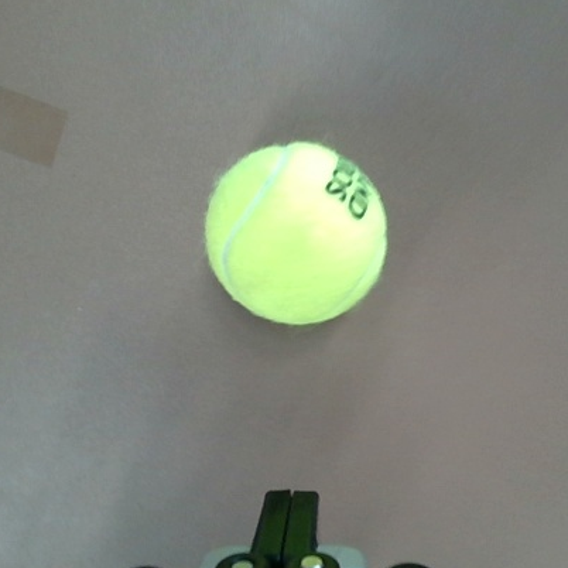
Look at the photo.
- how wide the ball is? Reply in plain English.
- It measures about 6.5 cm.
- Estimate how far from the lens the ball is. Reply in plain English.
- 18.4 cm.
